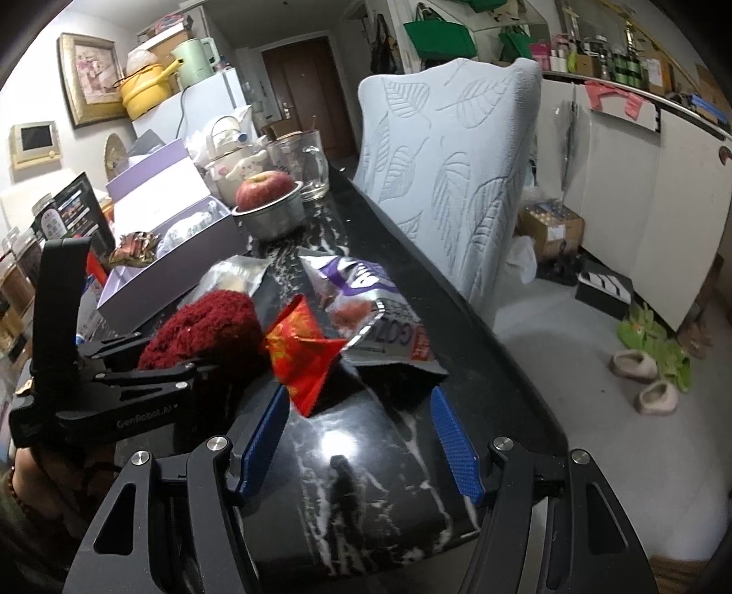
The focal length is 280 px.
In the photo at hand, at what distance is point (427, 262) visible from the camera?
251 millimetres

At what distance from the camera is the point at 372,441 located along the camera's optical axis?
0.141m

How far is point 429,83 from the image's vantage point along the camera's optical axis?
0.368 m

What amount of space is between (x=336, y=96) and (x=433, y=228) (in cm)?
387.0

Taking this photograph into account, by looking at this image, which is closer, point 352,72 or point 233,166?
point 233,166

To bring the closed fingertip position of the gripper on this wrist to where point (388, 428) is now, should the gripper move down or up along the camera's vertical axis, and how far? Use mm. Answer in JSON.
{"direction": "down", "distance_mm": 28}

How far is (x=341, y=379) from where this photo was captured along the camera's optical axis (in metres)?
0.175

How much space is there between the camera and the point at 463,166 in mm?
323

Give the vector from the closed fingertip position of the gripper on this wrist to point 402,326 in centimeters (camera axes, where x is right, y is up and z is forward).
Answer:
(2.1, 2.8, 2.1)

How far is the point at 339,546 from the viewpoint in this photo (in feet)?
0.333

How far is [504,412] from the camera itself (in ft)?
0.442

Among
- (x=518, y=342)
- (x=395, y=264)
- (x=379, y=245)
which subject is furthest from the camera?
(x=518, y=342)

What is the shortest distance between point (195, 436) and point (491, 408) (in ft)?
0.637

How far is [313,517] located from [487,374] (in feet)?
0.416

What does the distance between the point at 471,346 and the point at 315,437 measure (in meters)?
0.112

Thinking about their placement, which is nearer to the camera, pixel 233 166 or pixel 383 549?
pixel 383 549

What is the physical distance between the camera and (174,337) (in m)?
0.167

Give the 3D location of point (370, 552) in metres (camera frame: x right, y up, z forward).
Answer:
(0.005, -0.114, 0.097)

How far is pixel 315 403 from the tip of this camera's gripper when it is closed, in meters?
0.051

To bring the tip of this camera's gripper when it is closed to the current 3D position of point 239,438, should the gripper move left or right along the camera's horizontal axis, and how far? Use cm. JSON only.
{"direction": "left", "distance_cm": 4.0}

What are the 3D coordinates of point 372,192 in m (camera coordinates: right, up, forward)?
(0.026, 0.254, 0.559)

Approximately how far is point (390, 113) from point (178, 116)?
38.32 inches

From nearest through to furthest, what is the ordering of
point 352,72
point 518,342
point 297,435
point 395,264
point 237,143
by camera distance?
1. point 297,435
2. point 395,264
3. point 237,143
4. point 518,342
5. point 352,72

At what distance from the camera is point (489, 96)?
244 mm

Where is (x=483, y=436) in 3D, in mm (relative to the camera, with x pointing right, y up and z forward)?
(40, -40, 79)

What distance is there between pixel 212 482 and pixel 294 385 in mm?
104
